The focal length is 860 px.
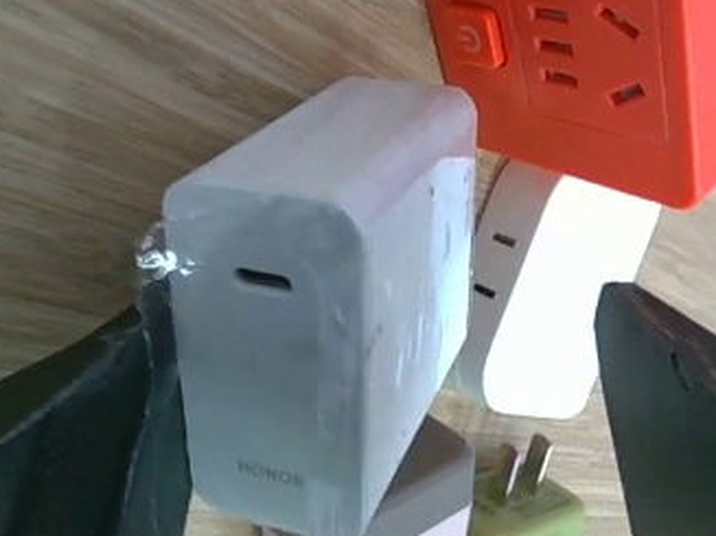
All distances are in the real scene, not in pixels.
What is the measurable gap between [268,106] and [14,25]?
0.149ft

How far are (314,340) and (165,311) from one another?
0.024 m

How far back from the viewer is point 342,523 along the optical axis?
0.124 metres

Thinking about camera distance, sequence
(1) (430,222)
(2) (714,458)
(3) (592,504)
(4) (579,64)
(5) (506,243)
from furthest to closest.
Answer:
(3) (592,504)
(5) (506,243)
(4) (579,64)
(1) (430,222)
(2) (714,458)

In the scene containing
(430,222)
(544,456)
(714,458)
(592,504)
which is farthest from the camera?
(592,504)

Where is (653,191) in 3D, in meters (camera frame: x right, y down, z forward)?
(0.053, -0.014, 0.151)

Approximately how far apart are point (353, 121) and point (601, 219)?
0.098 metres

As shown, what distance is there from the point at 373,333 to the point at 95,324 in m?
0.056

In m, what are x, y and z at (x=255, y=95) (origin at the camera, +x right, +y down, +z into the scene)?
(-0.018, -0.030, 0.150)

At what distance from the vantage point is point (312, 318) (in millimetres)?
110

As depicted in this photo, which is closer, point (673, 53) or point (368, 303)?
point (368, 303)

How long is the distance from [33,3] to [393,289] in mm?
65

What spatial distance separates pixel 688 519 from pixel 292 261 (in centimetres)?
5.8

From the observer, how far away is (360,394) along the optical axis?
4.47 inches

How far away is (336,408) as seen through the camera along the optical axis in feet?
0.377

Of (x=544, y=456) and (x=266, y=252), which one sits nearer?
(x=266, y=252)

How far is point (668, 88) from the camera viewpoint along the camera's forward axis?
0.135m

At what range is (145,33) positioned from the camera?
133mm

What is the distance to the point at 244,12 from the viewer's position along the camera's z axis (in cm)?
14.3

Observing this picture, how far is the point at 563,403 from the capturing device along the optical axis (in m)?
0.222

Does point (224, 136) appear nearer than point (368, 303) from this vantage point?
No

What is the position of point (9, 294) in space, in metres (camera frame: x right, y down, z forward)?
(-0.052, 0.004, 0.134)

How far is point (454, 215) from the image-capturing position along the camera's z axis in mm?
138
